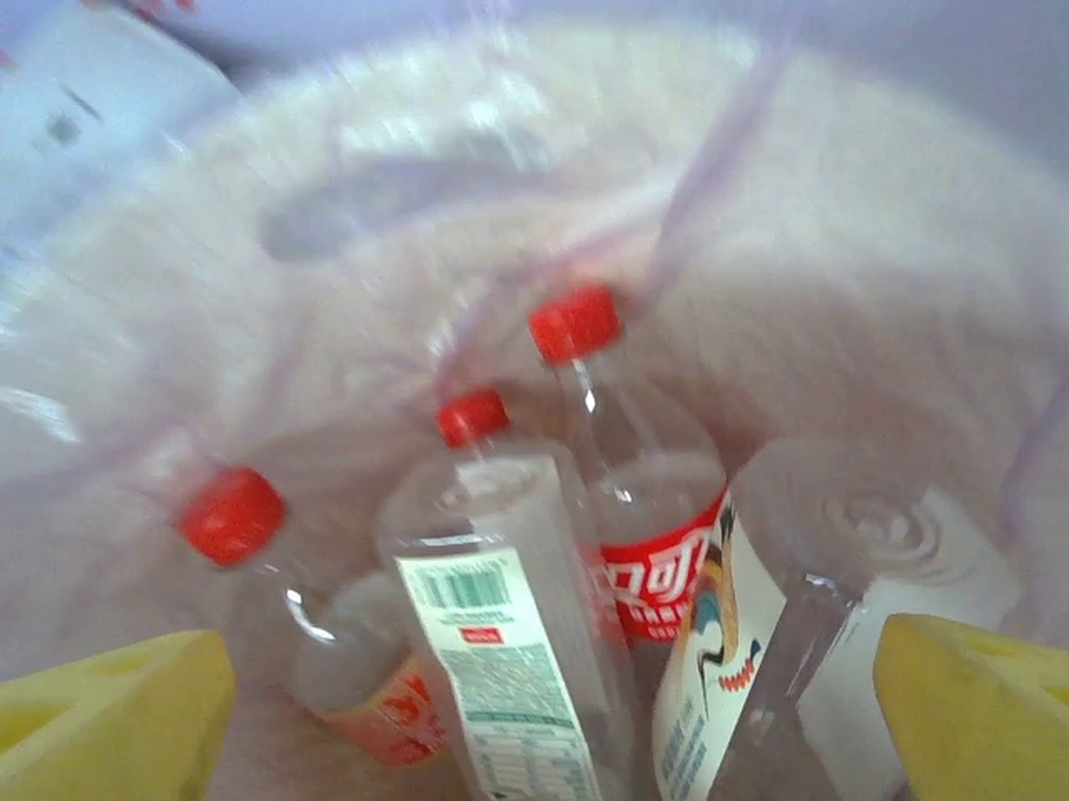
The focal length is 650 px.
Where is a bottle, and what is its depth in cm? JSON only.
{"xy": [485, 529], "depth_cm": 18.5}
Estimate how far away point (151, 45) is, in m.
0.54
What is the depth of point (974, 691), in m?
0.07
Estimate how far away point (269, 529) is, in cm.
20.9
